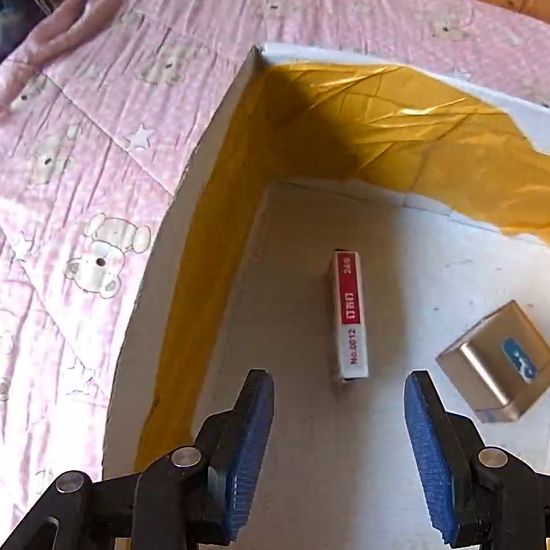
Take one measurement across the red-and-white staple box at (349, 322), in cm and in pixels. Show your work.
Real size ≈ 6.7 cm
Edges: (345, 251), (353, 379)
Size in pixels = √((353 - 345)² + (379 - 251)²) = 128 px
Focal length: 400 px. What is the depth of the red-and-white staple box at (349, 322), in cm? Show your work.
Distance from the camera = focal length · real size / size in pixels = 400 · 6.7 / 128 = 20.9 cm
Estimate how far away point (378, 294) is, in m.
0.247
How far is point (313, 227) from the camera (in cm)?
25.7
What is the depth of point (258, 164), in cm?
21.4
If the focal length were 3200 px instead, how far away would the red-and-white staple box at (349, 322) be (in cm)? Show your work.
Distance from the camera = focal length · real size / size in pixels = 3200 · 6.7 / 128 = 167.5 cm
